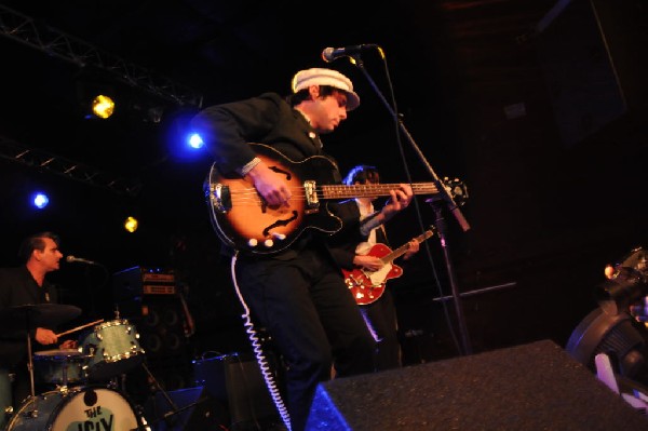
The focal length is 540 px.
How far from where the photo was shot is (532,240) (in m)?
6.36

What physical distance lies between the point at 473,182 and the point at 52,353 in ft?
16.2

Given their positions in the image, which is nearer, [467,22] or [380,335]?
[380,335]

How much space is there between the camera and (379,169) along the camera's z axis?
295 inches

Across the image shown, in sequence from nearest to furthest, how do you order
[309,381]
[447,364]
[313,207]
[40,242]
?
[447,364], [309,381], [313,207], [40,242]

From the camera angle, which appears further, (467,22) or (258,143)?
(467,22)

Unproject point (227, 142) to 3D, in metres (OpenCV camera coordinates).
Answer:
(-0.46, -0.35, 2.57)

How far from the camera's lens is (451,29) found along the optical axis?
612cm

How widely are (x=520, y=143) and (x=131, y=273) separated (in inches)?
221

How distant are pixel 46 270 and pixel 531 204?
5.62m

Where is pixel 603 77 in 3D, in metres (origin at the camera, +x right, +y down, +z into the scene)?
(2.62, -1.30, 5.05)

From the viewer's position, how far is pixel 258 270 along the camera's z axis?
2.56 meters

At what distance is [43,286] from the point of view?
5977 mm

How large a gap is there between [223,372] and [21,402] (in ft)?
6.46

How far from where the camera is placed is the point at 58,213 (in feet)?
27.6

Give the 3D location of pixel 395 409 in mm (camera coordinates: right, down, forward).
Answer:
(208, 563, 1563)

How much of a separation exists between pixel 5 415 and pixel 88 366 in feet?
2.47

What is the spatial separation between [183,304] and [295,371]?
5.96 m

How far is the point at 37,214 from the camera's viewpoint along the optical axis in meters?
8.16

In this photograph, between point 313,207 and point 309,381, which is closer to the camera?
point 309,381

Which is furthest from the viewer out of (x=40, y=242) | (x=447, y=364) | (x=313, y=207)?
(x=40, y=242)

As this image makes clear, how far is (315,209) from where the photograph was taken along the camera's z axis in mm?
2820

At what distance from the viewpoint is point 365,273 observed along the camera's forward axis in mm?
5062
